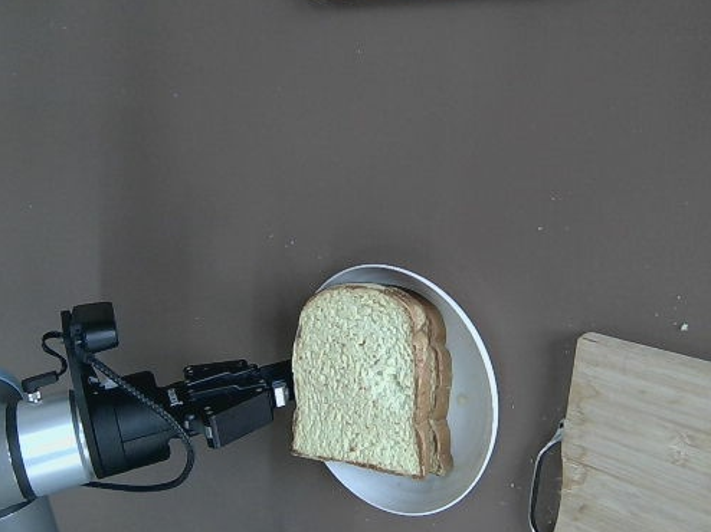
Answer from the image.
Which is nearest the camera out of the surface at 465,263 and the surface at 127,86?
The surface at 465,263
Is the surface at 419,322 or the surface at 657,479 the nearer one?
The surface at 657,479
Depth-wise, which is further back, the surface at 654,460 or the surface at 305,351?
The surface at 305,351
